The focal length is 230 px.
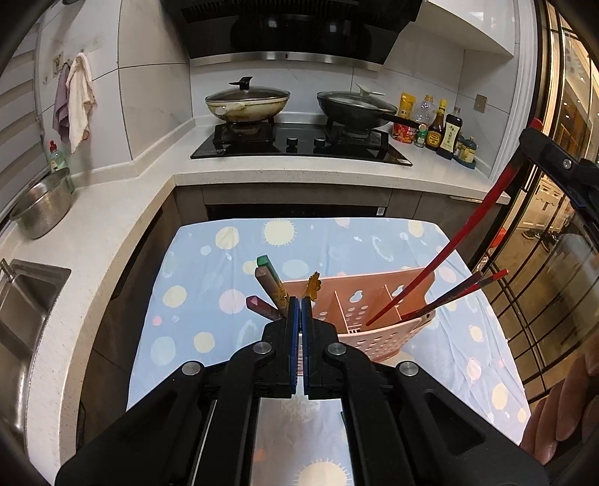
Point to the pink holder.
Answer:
(378,317)

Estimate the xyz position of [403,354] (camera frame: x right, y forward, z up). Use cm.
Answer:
(16.1, 30.4, -17.6)

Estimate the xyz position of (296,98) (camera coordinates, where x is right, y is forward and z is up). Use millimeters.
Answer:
(-16, 953, 695)

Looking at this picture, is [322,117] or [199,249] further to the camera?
[322,117]

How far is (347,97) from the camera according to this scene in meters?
0.722

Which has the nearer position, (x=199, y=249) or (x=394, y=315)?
(x=394, y=315)

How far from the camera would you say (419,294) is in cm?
26.4

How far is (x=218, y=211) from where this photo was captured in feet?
2.268

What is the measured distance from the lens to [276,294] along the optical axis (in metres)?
0.138

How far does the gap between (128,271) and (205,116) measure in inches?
36.19

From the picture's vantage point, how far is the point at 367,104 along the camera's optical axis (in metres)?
0.685

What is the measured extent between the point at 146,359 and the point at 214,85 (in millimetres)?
1128

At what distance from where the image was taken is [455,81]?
2.757ft

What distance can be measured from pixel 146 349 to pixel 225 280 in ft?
0.615

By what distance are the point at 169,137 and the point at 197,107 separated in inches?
12.90

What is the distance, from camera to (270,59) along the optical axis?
779 mm

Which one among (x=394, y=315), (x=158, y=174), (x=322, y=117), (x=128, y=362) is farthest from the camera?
(x=322, y=117)

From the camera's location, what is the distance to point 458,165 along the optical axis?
0.850 m
